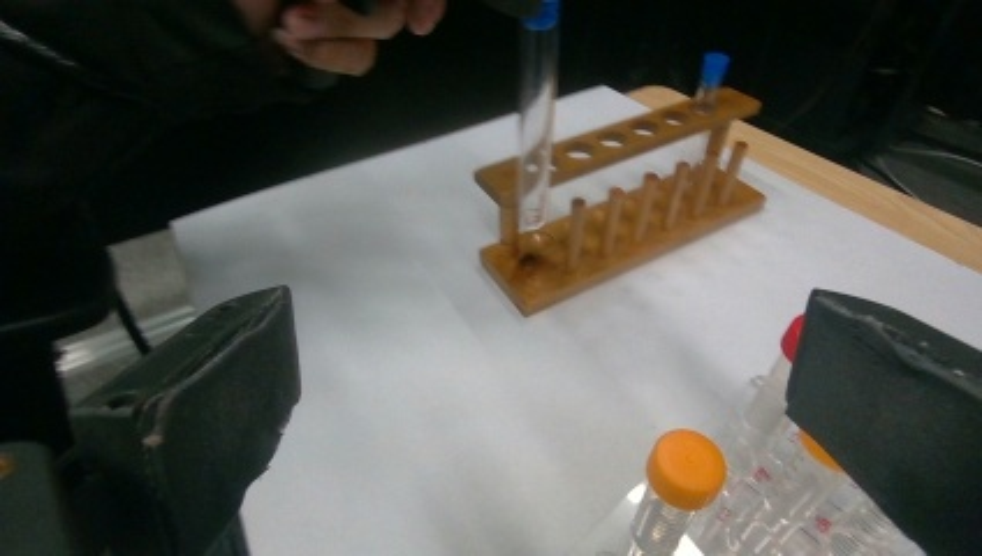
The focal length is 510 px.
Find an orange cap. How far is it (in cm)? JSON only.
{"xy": [686, 464], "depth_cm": 14.5}
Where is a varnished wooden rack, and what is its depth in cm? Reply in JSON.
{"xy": [543, 262], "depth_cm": 37.1}
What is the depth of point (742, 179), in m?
0.467
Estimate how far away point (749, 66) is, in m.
1.408
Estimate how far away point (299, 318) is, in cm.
35.8
